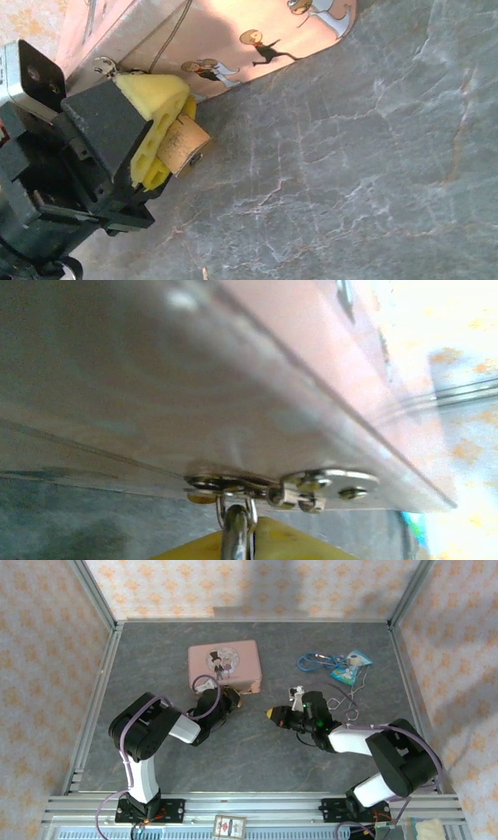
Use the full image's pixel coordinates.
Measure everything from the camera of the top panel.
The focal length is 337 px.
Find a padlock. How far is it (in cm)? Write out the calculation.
Pixel: (183, 144)
Edge pixels: (164, 163), (200, 127)
Size in the image = √((200 - 164)² + (163 - 127)²) = 51 px
Actual size ≈ 2.8 cm
Distance = focal length · actual size / size in the image = 337 · 2.8 / 51 = 18.5 cm
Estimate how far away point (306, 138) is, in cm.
16.8
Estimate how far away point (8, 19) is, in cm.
60.7
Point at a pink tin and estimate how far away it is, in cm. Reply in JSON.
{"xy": [232, 26], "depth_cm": 15.9}
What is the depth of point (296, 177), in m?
0.168
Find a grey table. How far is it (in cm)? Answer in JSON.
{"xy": [379, 199], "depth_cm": 13.3}
